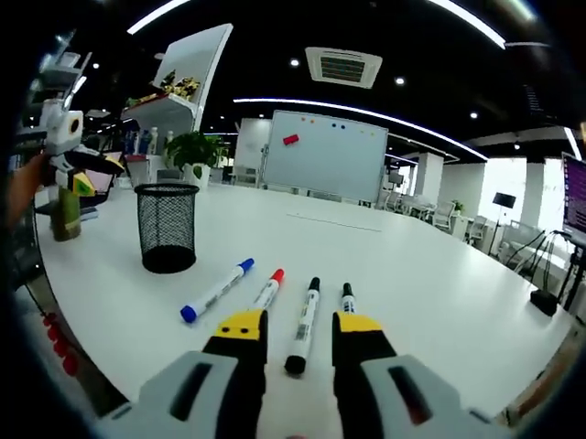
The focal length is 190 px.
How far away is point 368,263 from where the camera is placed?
12.16 inches

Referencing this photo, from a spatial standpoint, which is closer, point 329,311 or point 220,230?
point 329,311

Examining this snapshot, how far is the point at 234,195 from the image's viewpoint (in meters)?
0.826

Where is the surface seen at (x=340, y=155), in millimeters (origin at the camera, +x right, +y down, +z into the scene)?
(278, -473, 1337)

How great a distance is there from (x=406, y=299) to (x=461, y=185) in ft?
22.220

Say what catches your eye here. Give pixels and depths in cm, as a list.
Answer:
- red eraser (291,140): 134.4 cm
- white tabletop (439,283): 24.9 cm
- stand (322,156): 135.7 cm

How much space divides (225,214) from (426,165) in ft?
22.134

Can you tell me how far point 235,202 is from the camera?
0.657 metres

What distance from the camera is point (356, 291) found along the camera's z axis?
222mm

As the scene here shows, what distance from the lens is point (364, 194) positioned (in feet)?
4.519

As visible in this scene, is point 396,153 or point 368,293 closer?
point 368,293

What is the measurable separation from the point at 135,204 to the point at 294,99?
4320 mm

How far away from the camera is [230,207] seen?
582mm

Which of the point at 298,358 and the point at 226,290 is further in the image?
the point at 226,290

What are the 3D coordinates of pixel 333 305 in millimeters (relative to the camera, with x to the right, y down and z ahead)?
(34, 92, 190)

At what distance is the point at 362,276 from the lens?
26.4 centimetres

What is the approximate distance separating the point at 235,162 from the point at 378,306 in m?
5.721

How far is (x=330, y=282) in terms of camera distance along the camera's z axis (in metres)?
0.239
